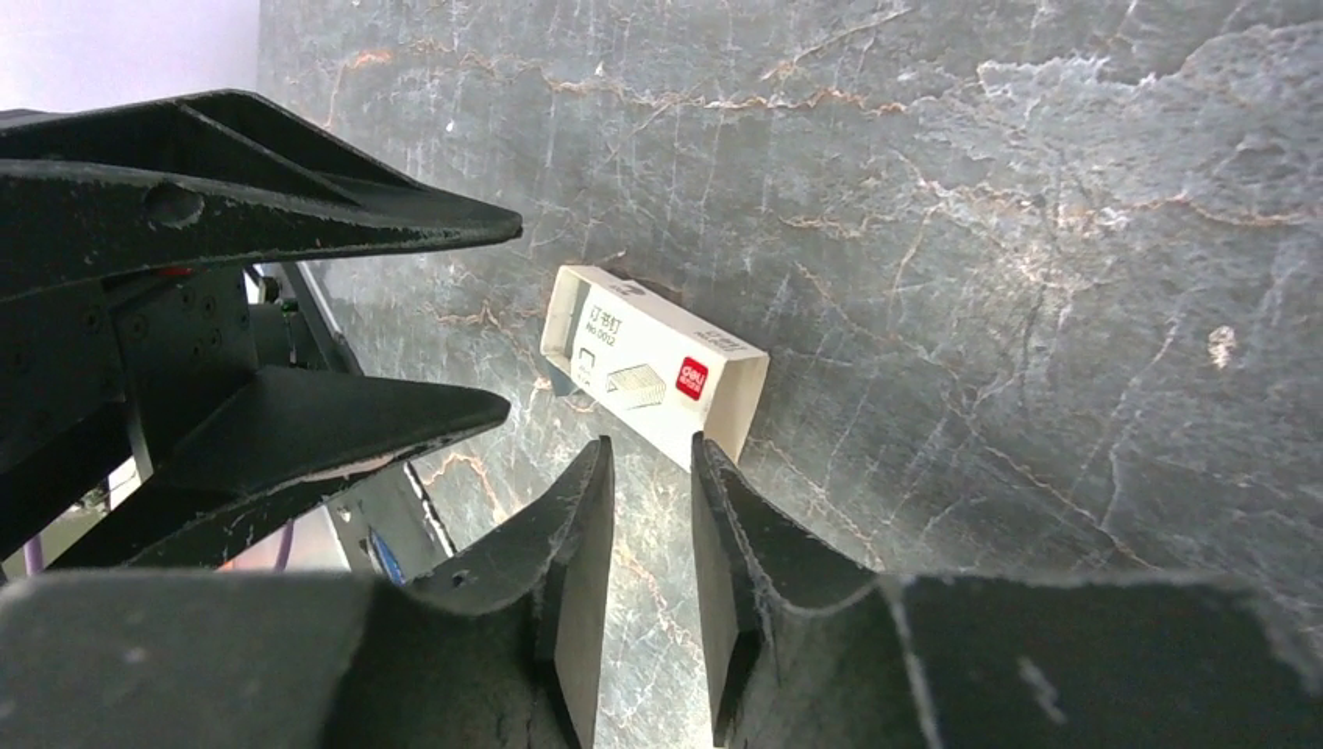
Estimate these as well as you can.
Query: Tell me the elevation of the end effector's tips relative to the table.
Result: 0.03 metres
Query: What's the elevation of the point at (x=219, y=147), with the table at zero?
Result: 0.10 metres
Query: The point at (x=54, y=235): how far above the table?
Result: 0.13 metres
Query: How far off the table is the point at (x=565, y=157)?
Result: 0.00 metres
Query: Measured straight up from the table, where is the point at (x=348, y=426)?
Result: 0.07 metres
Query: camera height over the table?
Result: 0.12 metres
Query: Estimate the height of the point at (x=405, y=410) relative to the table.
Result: 0.05 metres
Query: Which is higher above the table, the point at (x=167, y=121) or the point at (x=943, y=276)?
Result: the point at (x=167, y=121)
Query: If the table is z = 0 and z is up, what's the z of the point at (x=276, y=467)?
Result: 0.09 metres
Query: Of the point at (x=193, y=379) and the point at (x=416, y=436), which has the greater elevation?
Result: the point at (x=193, y=379)
